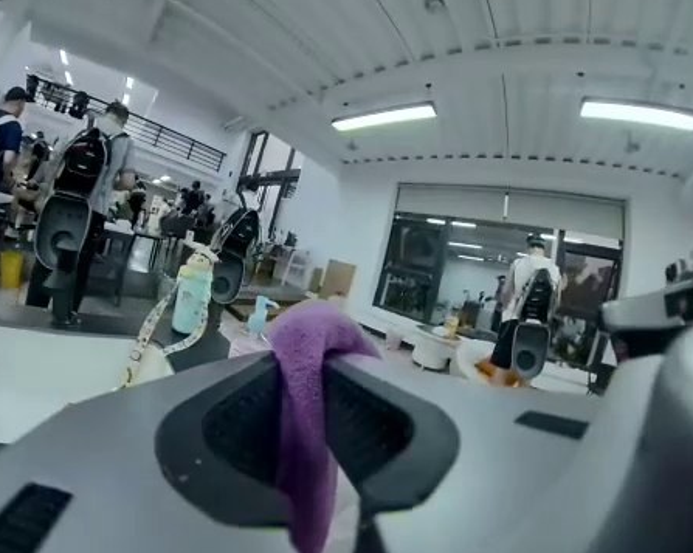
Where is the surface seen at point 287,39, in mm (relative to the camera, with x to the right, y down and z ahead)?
(-419, -2119, 1414)

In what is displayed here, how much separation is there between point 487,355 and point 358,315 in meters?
2.019

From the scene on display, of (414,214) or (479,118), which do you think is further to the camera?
(414,214)

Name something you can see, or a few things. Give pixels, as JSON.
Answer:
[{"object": "purple cloth", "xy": [307, 429]}]

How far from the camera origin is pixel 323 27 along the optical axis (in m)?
1.276

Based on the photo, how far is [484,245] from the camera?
10.948ft

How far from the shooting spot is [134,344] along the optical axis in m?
0.375

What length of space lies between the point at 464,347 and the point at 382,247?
197.1cm

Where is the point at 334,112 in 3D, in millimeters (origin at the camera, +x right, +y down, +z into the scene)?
(-77, -2037, 2499)

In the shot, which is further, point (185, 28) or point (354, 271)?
point (354, 271)

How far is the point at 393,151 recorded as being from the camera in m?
3.436

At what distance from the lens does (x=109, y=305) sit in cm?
154.7

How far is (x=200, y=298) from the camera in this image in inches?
19.23

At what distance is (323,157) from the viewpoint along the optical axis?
378.0 cm

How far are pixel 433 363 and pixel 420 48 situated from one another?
324.7 centimetres

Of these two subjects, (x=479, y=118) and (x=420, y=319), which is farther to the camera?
(x=420, y=319)

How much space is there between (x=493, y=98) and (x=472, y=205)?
1.728 m

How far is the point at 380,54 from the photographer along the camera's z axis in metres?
1.555
